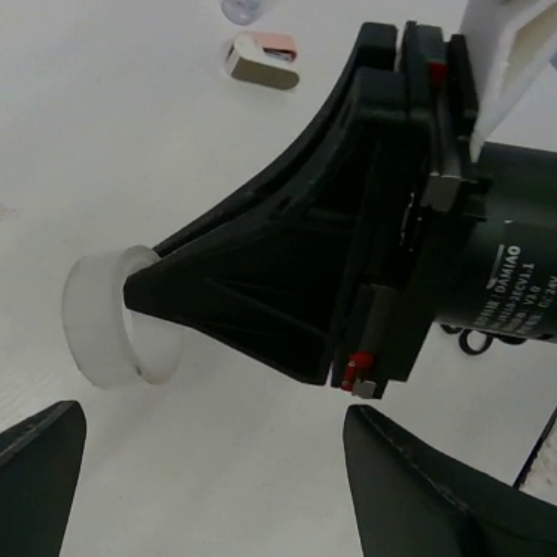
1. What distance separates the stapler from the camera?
Approx. 483 millimetres
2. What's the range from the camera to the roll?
Approx. 195 millimetres
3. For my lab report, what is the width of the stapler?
Approx. 58 millimetres
